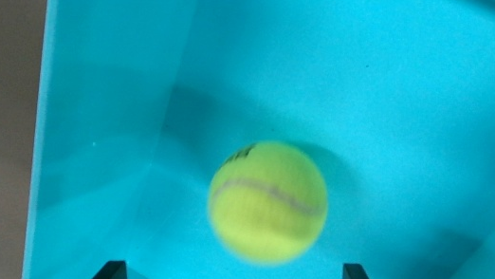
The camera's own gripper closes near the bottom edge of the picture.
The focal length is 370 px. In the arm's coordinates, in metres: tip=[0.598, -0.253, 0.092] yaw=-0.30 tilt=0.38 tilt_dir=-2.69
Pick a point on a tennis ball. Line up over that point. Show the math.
Tennis ball: at (266, 191)
Spot straight below the gripper: (257, 232)
Gap right in the image ~ 0.003 m
Gap up in the image ~ 0.020 m
Image right, in the arm's axes = (cos(yaw), sin(yaw)) = (cos(-0.30), sin(-0.30)) = (0.955, -0.296)
Image up, in the arm's axes = (-sin(yaw), cos(yaw)) = (0.296, 0.955)
Move = gap right * image right + gap up * image up = 0.003 * (0.955, -0.296) + 0.020 * (0.296, 0.955) = (0.009, 0.018) m
Target = tip + move = (0.598, -0.253) + (0.009, 0.018) = (0.607, -0.235) m
Length of the move = sqrt(0.009**2 + 0.018**2) = 0.02012 m
Already lined up (within 0.02 m)? 0.02012 >= 0.02, so no
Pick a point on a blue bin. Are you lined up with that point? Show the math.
Blue bin: at (387, 41)
Spot straight below the gripper: (257, 232)
Gap right in the image ~ 0.056 m
Gap up in the image ~ 0.092 m
Image right, in the arm's axes = (cos(yaw), sin(yaw)) = (cos(-0.30), sin(-0.30)) = (0.955, -0.296)
Image up, in the arm's axes = (-sin(yaw), cos(yaw)) = (0.296, 0.955)
Move = gap right * image right + gap up * image up = 0.056 * (0.955, -0.296) + 0.092 * (0.296, 0.955) = (0.081, 0.071) m
Target = tip + move = (0.598, -0.253) + (0.081, 0.071) = (0.679, -0.182) m
Length of the move = sqrt(0.081**2 + 0.071**2) = 0.108 m
Lined up (within 0.02 m)? 0.108 >= 0.02, so no
